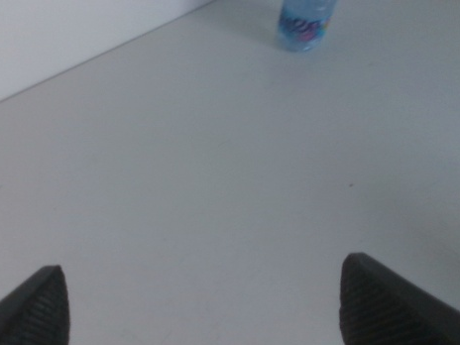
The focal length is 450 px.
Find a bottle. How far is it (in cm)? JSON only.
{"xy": [305, 14], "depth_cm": 54.8}
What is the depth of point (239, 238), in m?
0.49
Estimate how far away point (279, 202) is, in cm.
50.8
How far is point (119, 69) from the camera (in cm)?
60.8
